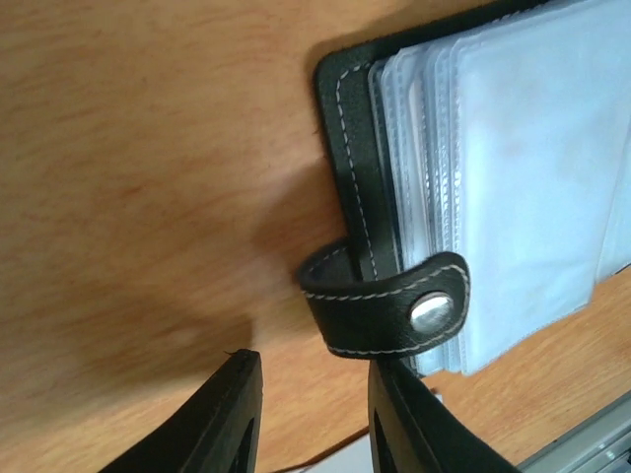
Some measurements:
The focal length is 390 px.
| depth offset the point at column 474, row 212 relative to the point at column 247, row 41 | 0.021 m |
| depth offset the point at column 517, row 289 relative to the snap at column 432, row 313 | 0.033 m |
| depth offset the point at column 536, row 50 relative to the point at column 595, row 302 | -0.086 m |
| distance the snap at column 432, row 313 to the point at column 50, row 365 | 0.078 m |
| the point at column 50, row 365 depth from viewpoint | 0.079 m |
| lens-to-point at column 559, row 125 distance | 0.088 m |
